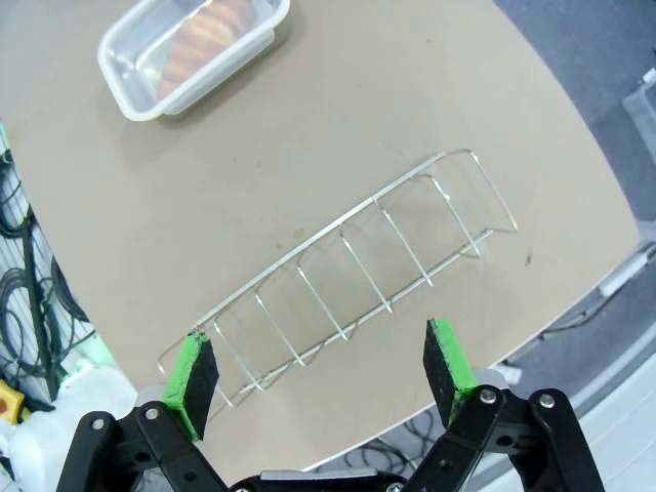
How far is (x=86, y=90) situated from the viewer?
0.366 metres

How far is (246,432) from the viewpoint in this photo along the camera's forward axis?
39.1 cm

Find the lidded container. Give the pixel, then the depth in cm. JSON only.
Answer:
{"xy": [190, 46], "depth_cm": 30.1}

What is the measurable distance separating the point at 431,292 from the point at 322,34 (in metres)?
0.278

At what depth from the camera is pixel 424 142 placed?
0.333 m

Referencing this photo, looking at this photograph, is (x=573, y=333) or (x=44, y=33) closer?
(x=44, y=33)

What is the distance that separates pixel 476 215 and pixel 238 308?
0.252 meters

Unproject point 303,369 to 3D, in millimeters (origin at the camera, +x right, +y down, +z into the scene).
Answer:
(-25, 118, 372)

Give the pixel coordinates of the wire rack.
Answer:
[349,293]

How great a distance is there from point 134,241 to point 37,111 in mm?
263

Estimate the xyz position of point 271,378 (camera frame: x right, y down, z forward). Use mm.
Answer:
(-60, 131, 377)

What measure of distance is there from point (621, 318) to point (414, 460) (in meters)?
1.021

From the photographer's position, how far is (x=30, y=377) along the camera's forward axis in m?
0.589

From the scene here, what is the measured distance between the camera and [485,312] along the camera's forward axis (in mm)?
344

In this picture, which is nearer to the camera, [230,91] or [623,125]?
[230,91]

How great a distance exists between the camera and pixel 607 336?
3.852 feet

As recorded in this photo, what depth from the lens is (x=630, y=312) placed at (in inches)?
45.26

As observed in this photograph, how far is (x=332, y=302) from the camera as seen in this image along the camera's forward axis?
1.176 feet
